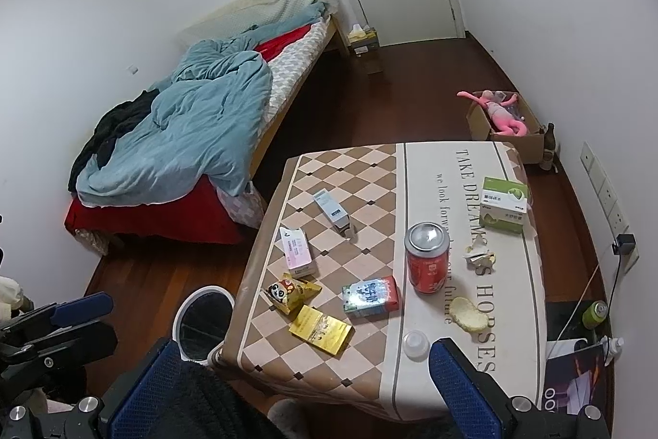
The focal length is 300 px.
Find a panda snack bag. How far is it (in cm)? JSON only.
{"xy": [289, 292], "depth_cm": 53.7}
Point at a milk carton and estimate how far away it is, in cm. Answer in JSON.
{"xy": [371, 297], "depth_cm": 49.5}
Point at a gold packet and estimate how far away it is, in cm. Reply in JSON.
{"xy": [320, 329], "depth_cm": 51.8}
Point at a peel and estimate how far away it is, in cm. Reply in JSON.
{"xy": [468, 313], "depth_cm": 42.6}
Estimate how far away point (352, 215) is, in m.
0.64
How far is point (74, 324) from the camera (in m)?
0.18
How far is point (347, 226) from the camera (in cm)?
60.7
